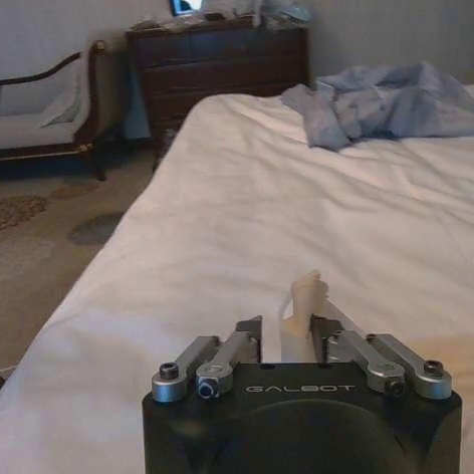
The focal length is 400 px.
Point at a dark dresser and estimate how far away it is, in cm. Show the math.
Location: (197, 62)
Edge pixels: (141, 93), (306, 49)
Apparent size = sqrt((306 - 141)^2 + (93 - 49)^2) = 171 px
Real size: about 114.4 cm
Depth = focal length * real size / apparent size = 400 * 114.4 / 171 = 267.6 cm
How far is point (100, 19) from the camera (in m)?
2.90
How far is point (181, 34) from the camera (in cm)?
252.3
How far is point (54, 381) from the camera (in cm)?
31.2
